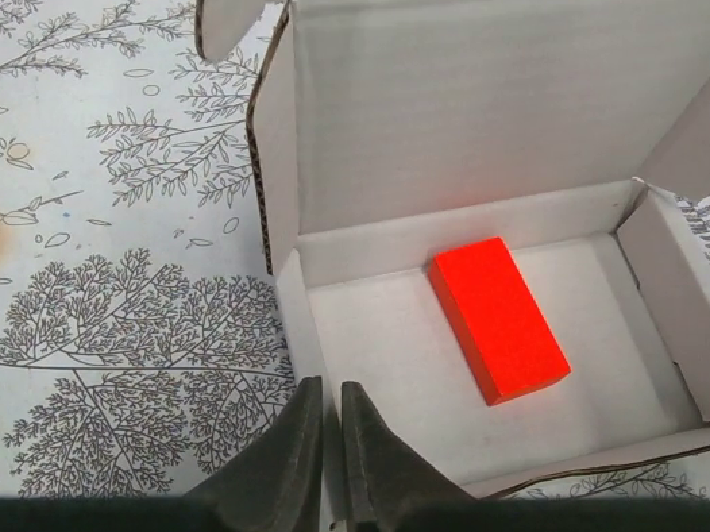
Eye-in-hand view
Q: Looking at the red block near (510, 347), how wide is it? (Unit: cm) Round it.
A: 3 cm
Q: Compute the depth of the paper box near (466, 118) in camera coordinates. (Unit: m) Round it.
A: 0.15 m
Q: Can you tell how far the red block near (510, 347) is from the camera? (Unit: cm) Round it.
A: 18 cm
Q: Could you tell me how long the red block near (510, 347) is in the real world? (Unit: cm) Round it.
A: 5 cm
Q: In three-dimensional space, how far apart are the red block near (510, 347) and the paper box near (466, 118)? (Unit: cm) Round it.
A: 7 cm
